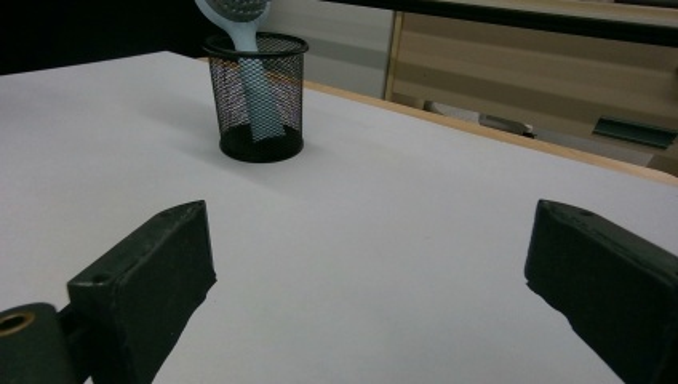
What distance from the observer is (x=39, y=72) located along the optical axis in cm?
49.0

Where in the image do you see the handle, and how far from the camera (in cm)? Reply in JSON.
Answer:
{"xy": [258, 100], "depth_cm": 29.1}

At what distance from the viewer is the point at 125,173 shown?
0.288 metres

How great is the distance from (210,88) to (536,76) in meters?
1.203

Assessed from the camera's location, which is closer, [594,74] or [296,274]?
[296,274]

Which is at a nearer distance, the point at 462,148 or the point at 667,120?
the point at 462,148

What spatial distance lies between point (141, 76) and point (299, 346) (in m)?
0.505

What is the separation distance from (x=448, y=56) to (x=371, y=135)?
1.156 meters

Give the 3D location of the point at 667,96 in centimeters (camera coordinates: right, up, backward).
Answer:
(102.6, 29.6, -107.8)

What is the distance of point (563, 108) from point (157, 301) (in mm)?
1489

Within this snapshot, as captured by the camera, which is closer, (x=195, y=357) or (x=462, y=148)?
(x=195, y=357)

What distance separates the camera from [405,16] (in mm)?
1382

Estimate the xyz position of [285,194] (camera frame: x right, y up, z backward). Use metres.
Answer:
(-0.043, -0.002, -0.281)

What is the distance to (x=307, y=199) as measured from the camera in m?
0.277

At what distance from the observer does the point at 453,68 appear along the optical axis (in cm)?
138.5

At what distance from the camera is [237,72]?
0.910 feet

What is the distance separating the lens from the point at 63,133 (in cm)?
34.2

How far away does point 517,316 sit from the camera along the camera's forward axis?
0.639 feet
